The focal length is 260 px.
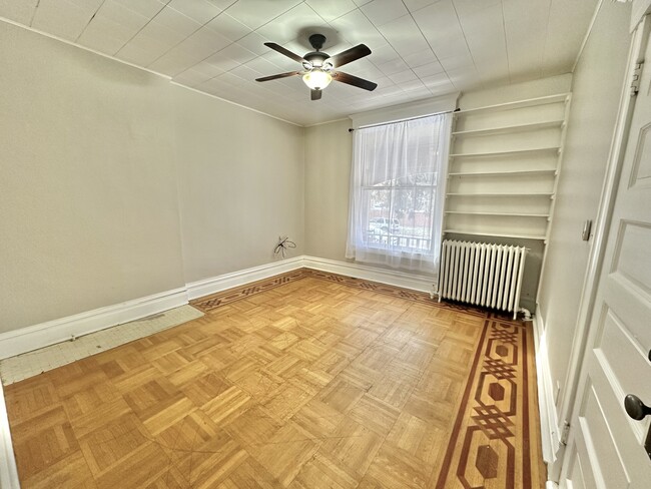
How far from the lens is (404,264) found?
3.68m

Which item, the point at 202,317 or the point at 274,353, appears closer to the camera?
the point at 274,353

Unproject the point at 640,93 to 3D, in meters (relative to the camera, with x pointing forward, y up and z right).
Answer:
(0.85, 0.50, 1.04)

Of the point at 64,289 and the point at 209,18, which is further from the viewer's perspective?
the point at 64,289

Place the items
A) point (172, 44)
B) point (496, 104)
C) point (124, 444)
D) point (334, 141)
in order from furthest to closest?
1. point (334, 141)
2. point (496, 104)
3. point (172, 44)
4. point (124, 444)

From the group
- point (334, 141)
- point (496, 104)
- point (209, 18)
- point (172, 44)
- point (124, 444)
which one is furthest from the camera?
point (334, 141)

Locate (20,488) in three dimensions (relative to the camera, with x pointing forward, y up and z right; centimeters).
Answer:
(114, -108, -135)

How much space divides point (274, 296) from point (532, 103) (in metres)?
3.62

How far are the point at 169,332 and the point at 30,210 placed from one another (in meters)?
1.47

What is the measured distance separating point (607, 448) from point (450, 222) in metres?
2.83

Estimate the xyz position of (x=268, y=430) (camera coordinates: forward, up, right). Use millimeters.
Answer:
(1467, -1058, -322)

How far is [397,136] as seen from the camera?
3.50m

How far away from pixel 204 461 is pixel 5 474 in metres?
0.77

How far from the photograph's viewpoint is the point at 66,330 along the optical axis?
2.29 metres

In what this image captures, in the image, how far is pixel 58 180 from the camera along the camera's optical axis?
2.18 m

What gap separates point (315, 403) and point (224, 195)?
2.82 meters

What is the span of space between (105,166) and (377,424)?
10.2 feet

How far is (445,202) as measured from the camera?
10.6 feet

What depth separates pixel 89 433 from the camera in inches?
56.2

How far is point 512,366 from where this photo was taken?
2047mm

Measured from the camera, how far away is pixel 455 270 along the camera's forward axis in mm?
3154

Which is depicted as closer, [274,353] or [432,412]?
[432,412]

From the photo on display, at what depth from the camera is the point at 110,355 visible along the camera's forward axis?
213 cm
